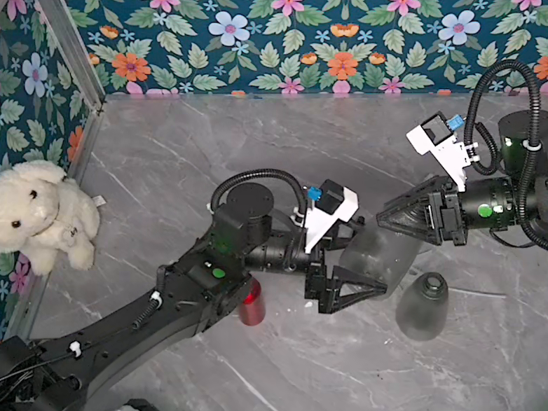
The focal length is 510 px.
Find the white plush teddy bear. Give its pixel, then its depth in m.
(34, 211), 0.836 m
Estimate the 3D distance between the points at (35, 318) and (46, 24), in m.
0.582
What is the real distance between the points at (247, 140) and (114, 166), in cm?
28.9
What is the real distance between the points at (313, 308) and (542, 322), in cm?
40.0
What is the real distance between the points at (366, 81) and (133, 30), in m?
0.542
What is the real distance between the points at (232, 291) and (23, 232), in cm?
44.4
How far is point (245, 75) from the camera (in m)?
1.213
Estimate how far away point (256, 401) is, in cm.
81.2
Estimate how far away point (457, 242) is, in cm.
56.8
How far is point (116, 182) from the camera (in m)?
1.082
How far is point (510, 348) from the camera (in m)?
0.864
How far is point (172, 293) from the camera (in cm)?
56.5
